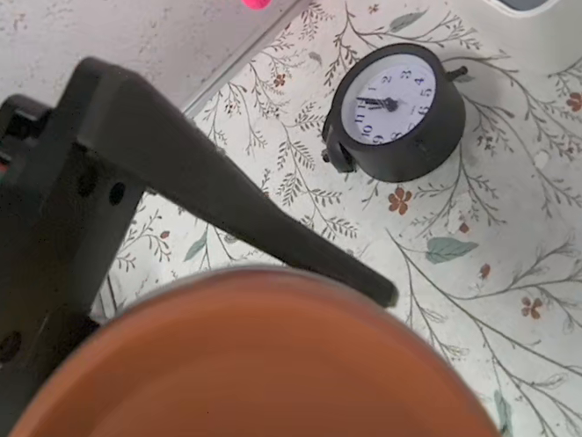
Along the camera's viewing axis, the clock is 40.2 cm out.
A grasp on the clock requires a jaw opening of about 9.4 cm.
